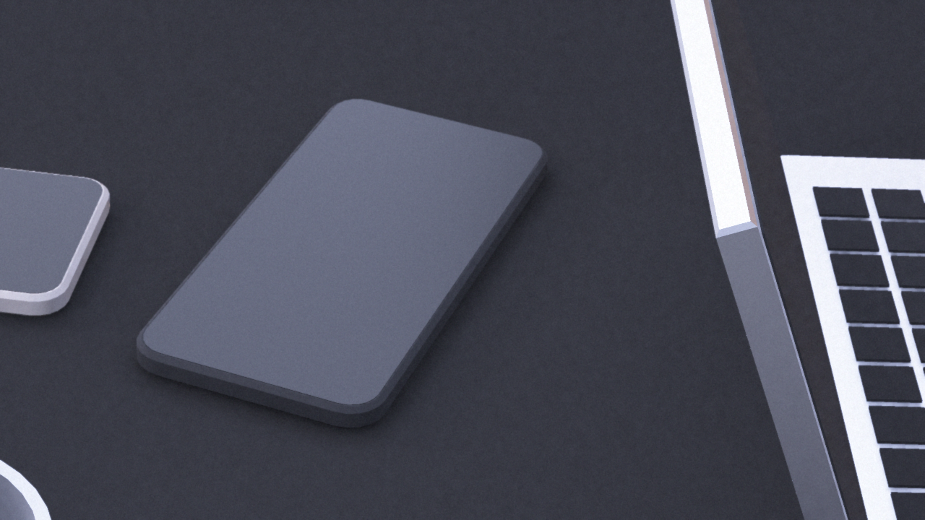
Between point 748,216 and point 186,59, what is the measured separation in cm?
43.6

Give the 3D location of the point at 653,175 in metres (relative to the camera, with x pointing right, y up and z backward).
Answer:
(0.063, 0.028, -0.826)

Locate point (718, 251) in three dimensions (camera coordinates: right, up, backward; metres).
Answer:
(0.081, 0.003, -0.790)

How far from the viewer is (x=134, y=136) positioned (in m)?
0.828

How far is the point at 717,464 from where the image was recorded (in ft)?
2.304

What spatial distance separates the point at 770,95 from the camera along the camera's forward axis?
0.872 m

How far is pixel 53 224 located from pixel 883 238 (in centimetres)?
25.8

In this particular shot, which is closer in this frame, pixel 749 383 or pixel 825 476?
pixel 825 476

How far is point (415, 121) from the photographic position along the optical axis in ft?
2.722

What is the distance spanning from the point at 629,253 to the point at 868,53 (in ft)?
0.541

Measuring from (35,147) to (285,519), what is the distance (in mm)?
203

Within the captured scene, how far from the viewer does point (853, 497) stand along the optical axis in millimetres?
581

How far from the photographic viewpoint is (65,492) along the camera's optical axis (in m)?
0.677

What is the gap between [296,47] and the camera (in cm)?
88.2

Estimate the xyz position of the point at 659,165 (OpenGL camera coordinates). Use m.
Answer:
(0.066, 0.031, -0.831)

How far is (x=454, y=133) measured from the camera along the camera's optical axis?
0.825 metres

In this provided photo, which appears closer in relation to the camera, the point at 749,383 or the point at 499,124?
the point at 749,383

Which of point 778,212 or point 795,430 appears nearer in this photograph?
point 795,430

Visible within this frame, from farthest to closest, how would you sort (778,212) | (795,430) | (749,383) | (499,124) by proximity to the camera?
(499,124)
(749,383)
(778,212)
(795,430)

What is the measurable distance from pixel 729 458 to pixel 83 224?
0.701ft

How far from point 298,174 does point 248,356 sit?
98mm

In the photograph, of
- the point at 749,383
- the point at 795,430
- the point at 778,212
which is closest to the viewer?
the point at 795,430

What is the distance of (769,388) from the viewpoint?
48.6 centimetres
